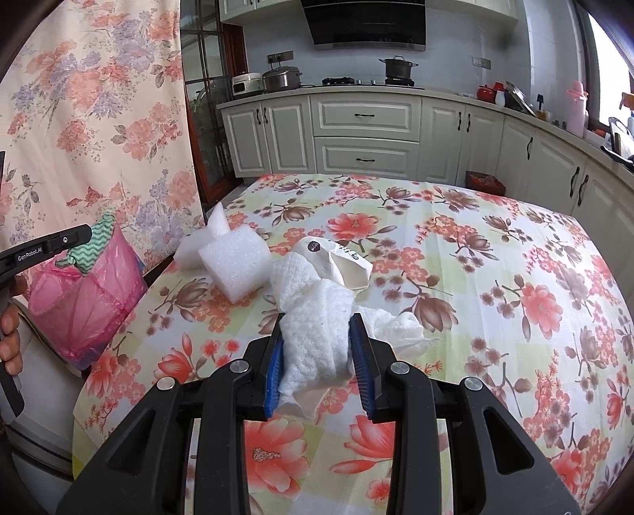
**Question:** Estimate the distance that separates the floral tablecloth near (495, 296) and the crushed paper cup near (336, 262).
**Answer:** Best guess: 0.194m.

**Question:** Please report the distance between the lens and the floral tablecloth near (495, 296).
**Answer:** Maybe 0.230m.

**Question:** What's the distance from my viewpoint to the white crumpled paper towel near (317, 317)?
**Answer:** Estimated at 0.100m.

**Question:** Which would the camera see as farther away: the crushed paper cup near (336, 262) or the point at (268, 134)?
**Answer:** It's the point at (268, 134).

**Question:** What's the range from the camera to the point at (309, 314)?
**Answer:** Depth: 0.102m.

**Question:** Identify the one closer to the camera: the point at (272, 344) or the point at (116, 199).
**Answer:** The point at (272, 344) is nearer.

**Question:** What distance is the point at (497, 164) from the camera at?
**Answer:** Maybe 1.238m.

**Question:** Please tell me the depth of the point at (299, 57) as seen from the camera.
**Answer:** The point at (299, 57) sits about 1.578m away.

